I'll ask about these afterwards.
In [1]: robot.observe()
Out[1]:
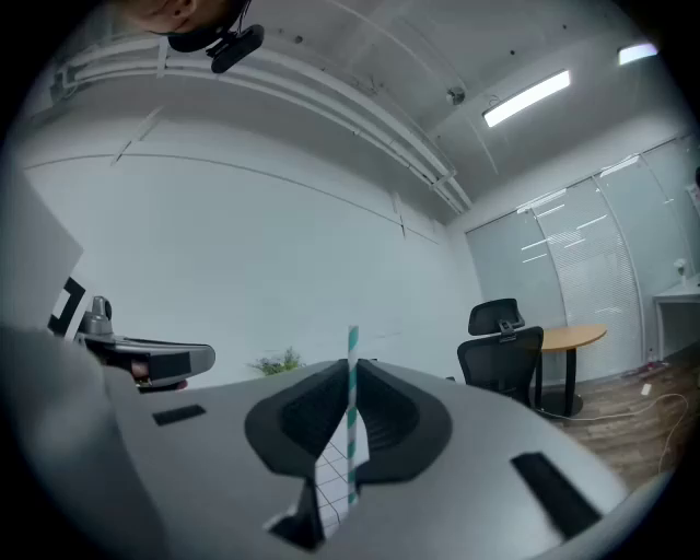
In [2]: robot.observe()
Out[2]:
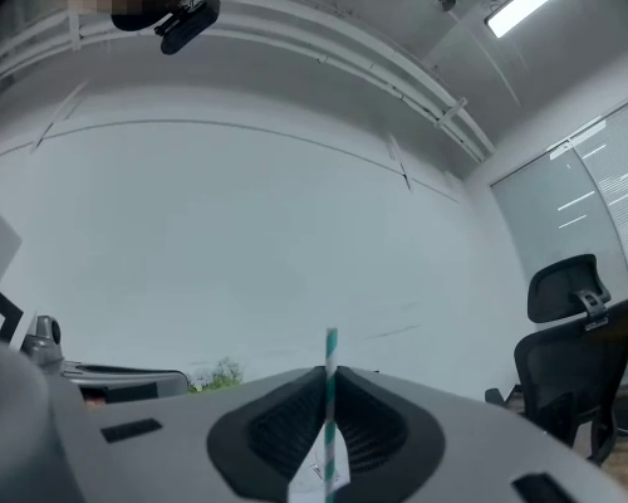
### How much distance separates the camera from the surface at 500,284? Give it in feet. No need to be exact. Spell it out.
five feet

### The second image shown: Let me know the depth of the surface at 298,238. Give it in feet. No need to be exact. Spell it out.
three feet

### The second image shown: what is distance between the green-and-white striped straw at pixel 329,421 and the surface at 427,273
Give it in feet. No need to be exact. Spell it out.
four feet

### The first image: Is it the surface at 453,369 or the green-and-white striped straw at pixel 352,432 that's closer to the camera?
the green-and-white striped straw at pixel 352,432

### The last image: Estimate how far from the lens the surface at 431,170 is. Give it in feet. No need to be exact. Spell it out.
six feet

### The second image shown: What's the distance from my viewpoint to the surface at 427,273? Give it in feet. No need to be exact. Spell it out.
three feet

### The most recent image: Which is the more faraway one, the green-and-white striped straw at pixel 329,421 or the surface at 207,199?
the surface at 207,199

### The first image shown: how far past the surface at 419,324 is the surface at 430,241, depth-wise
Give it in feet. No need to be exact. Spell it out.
two feet

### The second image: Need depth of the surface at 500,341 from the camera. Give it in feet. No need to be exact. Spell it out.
four feet

